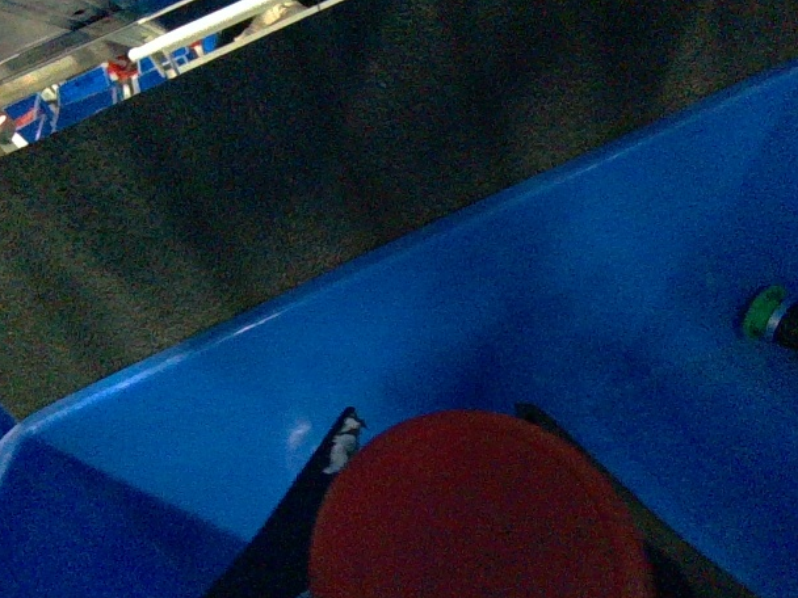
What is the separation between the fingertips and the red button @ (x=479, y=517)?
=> 3.7 centimetres
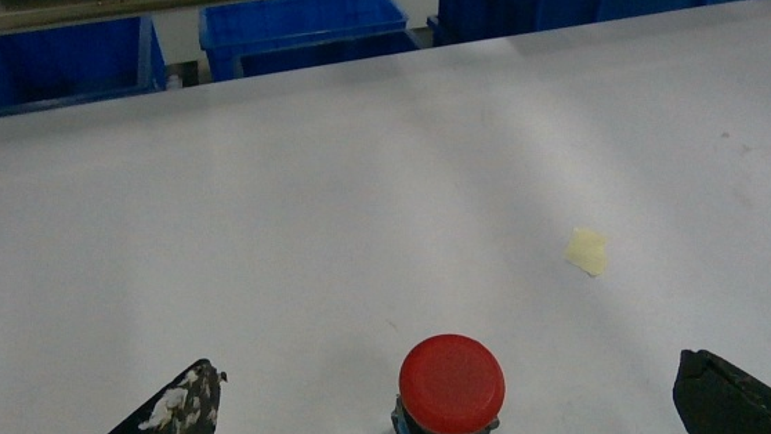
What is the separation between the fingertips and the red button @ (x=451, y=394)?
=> 9.9 centimetres
